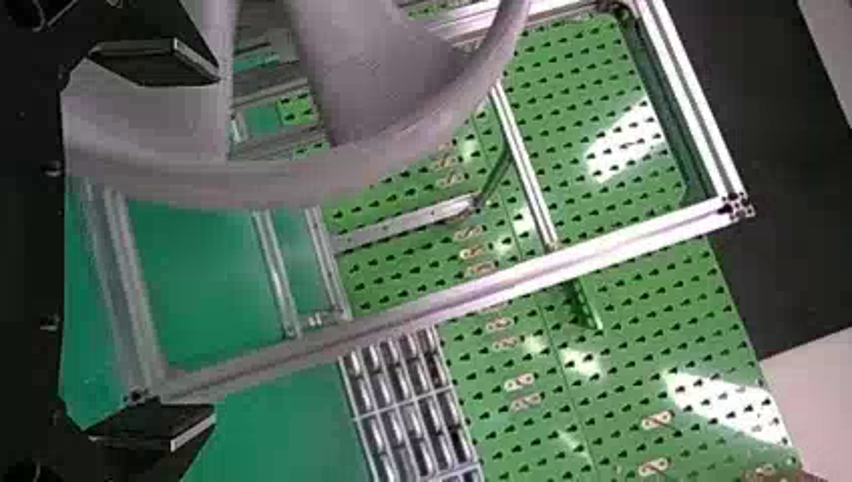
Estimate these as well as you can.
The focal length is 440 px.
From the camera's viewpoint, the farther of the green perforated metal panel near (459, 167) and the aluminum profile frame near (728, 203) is the green perforated metal panel.
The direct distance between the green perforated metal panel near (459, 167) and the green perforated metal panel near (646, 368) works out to 709 millimetres.
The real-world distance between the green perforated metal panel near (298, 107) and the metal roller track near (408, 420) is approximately 849 millimetres.
